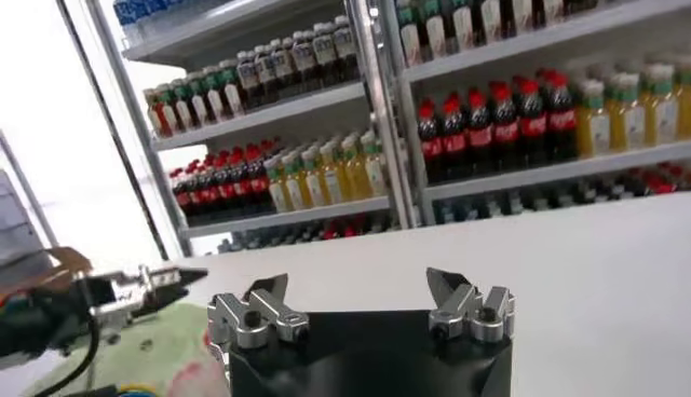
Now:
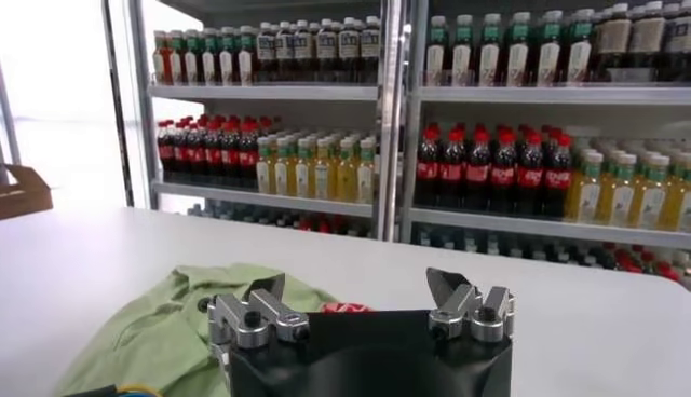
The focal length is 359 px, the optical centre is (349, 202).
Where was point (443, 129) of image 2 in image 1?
[437, 104]
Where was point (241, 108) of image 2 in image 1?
[241, 138]
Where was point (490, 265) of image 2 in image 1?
[514, 228]
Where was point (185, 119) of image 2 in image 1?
[192, 163]
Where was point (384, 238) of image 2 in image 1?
[409, 224]
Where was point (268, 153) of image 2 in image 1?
[276, 174]
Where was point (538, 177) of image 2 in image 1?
[542, 124]
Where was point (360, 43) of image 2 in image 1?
[334, 45]
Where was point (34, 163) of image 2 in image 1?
[70, 243]
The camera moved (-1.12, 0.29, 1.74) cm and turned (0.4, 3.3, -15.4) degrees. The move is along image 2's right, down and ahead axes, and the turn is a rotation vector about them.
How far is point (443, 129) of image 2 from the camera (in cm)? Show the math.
Same point in image 1: (437, 104)
Lens distortion: small
With the camera's turn undone = (437, 104) rotated by (-0.4, -3.3, 15.4) degrees = (438, 132)
Shift in x = 438 - 443 = -5 px, too small to triangulate
Estimated depth: about 131.5 cm
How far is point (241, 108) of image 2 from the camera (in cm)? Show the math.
Same point in image 1: (241, 138)
Lens distortion: small
With the camera's turn undone = (241, 138) rotated by (-0.4, -3.3, 15.4) degrees = (240, 110)
Shift in y = 110 - 108 = 2 px, too small to triangulate
Estimated depth: about 156.1 cm
